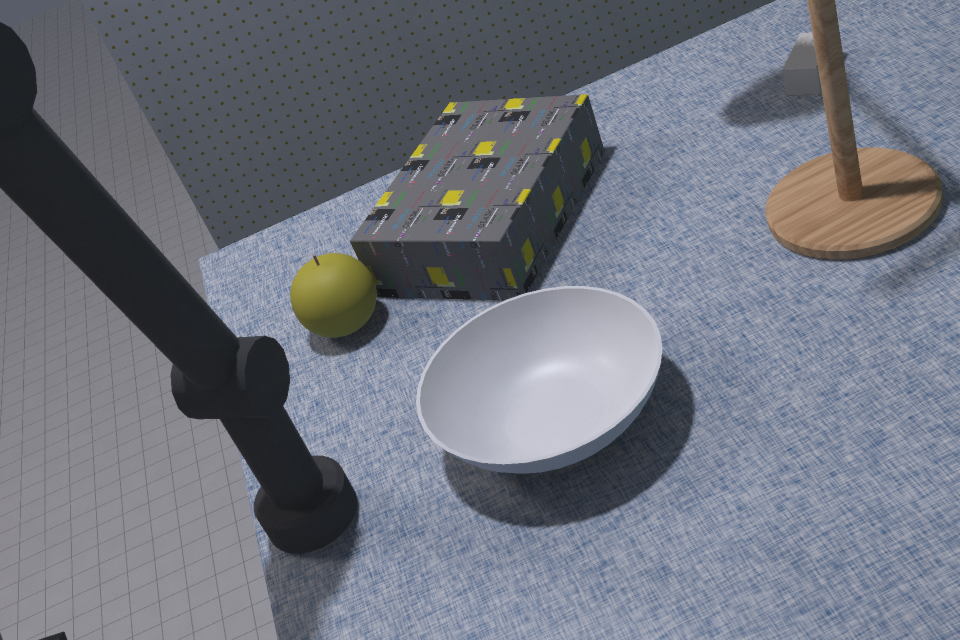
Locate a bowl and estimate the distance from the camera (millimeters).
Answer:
(540, 379), 950 millimeters

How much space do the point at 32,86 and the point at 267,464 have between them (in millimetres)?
322

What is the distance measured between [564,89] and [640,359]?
0.758m

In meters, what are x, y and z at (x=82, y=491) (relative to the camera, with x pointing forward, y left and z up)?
(2.590, 0.842, -0.363)

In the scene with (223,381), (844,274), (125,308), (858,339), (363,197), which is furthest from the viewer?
(363,197)

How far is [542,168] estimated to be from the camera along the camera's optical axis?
3.498 feet

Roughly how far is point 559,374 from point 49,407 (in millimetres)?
2213

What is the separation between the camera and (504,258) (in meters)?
1.013

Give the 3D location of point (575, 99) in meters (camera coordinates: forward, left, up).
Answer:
(1.140, -0.089, 0.206)

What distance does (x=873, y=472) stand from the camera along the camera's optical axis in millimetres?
787

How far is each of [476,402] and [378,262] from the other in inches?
7.91

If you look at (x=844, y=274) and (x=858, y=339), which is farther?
(x=844, y=274)

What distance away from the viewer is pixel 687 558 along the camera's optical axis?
2.562 feet

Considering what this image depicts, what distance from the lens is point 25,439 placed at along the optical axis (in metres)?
2.805

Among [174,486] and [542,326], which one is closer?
[542,326]

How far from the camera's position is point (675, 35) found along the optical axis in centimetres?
159.0

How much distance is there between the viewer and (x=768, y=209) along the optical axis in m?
1.008

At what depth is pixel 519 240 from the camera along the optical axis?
1.031 meters
